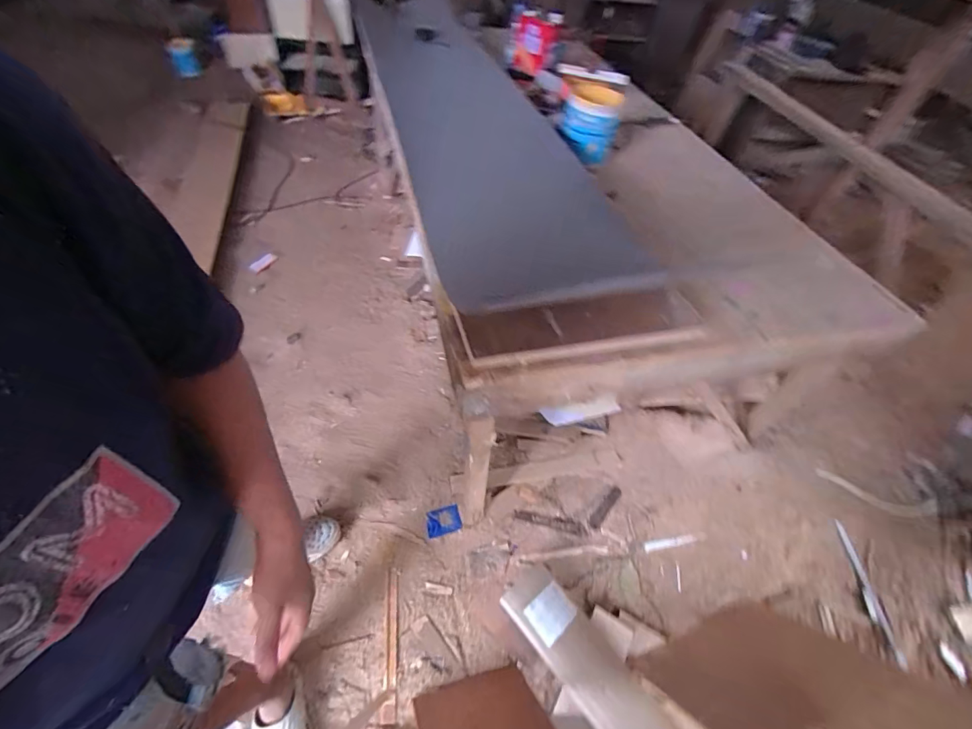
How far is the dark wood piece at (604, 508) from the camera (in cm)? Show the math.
Endpoints: (618, 487), (590, 528)
Actual span: about 17.0 cm
Span in the image = sqrt((618 - 590)^2 + (528 - 487)^2) = 50 px
Focal length: about 420 px
Depth = focal length * actual span / span in the image = 420 * 17.0 / 50 = 142.8 cm
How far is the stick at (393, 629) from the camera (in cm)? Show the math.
Endpoints: (392, 568), (391, 689)
Actual span: about 33.8 cm
Span in the image = sqrt((392 - 391)^2 + (689 - 568)^2) = 121 px
Depth = focal length * actual span / span in the image = 420 * 33.8 / 121 = 117.3 cm
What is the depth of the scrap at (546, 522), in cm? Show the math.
Endpoints: (514, 512), (588, 531)
Actual span: about 25.2 cm
Span in the image = sqrt((588 - 514)^2 + (531 - 512)^2) = 76 px
Depth = focal length * actual span / span in the image = 420 * 25.2 / 76 = 139.3 cm
